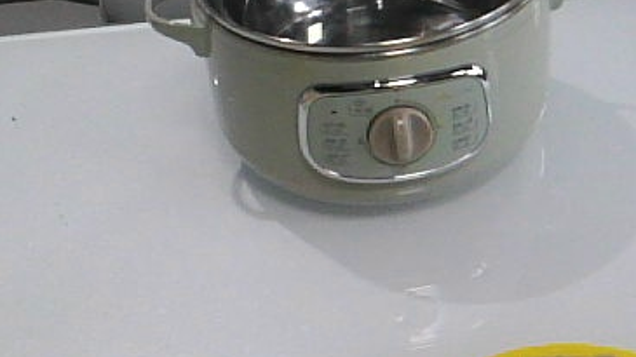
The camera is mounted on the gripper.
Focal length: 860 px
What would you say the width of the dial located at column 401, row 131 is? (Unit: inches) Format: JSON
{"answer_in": 1.6}
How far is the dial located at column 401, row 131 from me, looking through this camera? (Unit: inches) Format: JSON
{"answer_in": 20.3}
